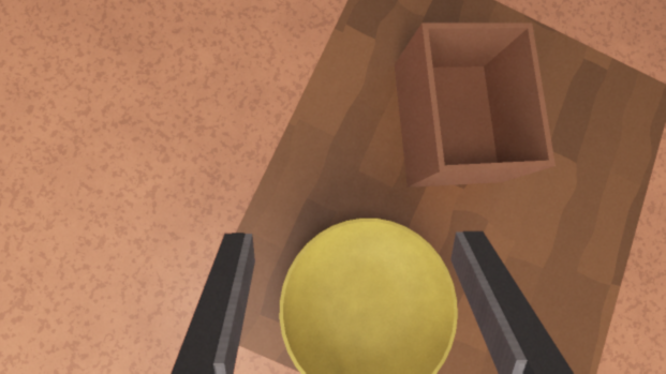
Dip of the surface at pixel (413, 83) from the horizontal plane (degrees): 90°
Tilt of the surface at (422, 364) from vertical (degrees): 35°
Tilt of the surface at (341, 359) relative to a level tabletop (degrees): 32°
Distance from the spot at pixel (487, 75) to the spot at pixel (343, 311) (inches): 11.2in
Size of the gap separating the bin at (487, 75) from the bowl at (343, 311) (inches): 1.8in
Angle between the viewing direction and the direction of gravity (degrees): 12°
